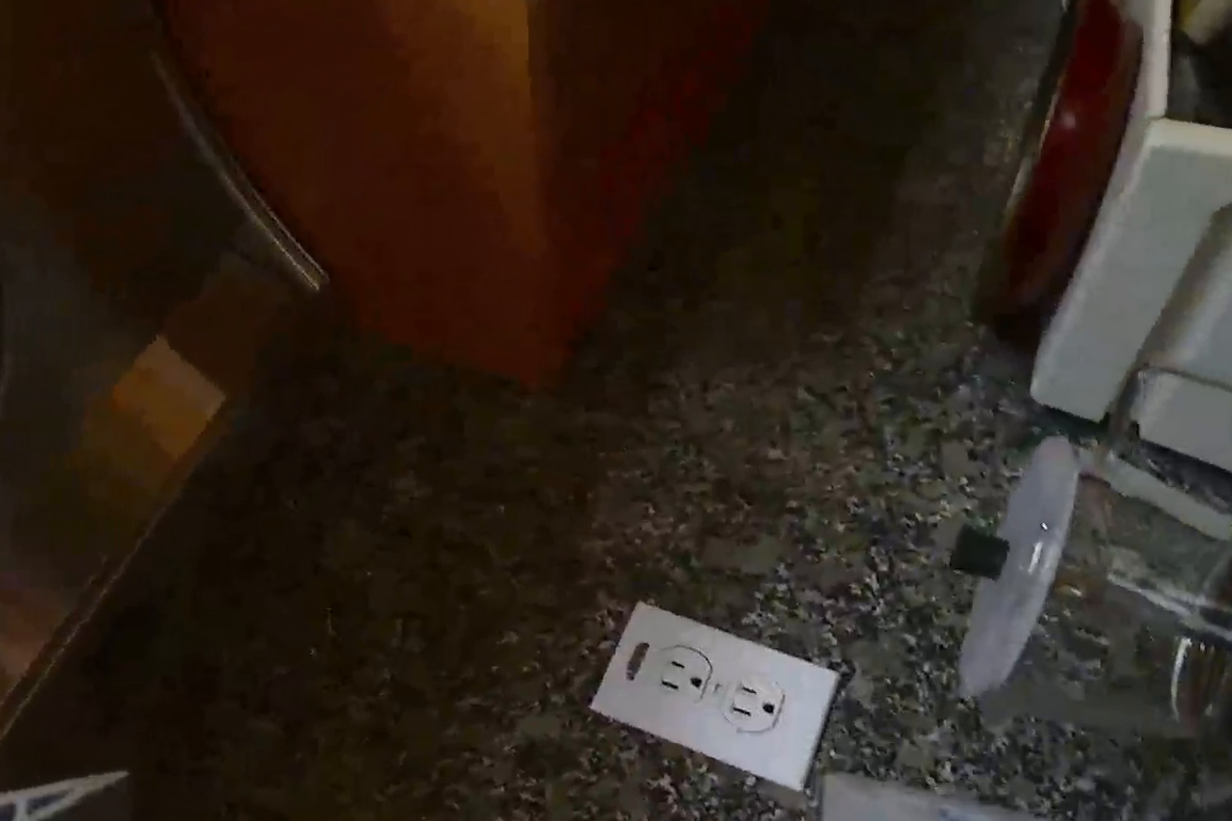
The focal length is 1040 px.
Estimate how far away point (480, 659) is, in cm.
55.9
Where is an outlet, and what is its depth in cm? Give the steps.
Position in the image: (715, 692)
Edge pixels: (610, 659), (822, 734)
Size in pixels = √((822 − 610)² + (734 − 659)²) = 225 px
Actual size ≈ 11.4 cm
Depth = focal length × actual size / size in pixels = 1040 × 11.4 / 225 = 52.7 cm
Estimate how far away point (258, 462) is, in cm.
64.7
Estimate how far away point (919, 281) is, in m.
0.68
